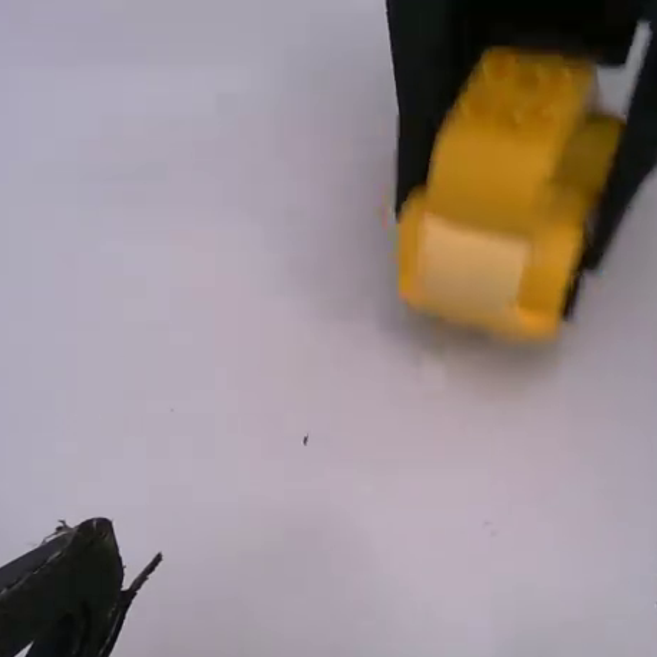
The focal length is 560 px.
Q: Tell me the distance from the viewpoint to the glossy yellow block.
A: 6.4in, roughly.
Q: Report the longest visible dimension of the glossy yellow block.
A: 3.3in or so.
